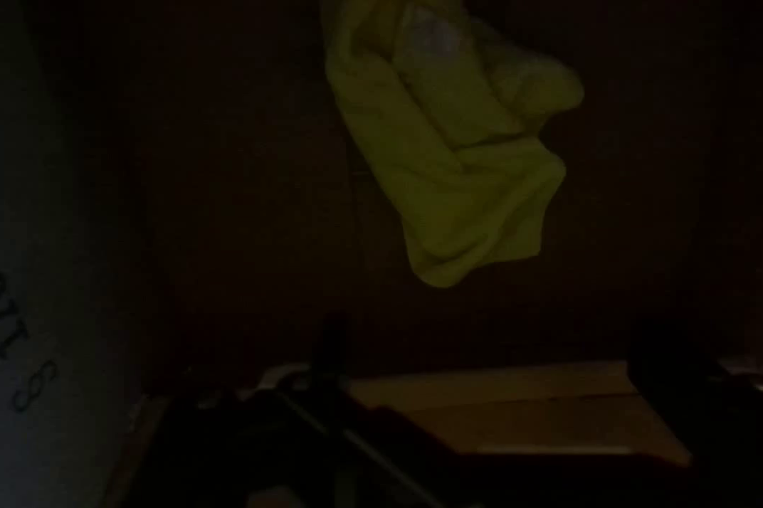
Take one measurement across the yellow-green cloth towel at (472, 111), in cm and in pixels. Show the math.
Real size ≈ 14.9 cm
Edges: (361, 152), (575, 74)
Size in pixels = √((575 − 361)² + (152 − 74)²) = 228 px
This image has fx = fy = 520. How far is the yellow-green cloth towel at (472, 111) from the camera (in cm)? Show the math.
Depth = focal length × real size / size in pixels = 520 × 14.9 / 228 = 34.0 cm
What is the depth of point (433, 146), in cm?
35.3
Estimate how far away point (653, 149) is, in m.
0.394
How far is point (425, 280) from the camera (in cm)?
40.8
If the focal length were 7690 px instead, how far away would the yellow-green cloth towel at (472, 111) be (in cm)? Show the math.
Depth = focal length × real size / size in pixels = 7690 × 14.9 / 228 = 502.5 cm
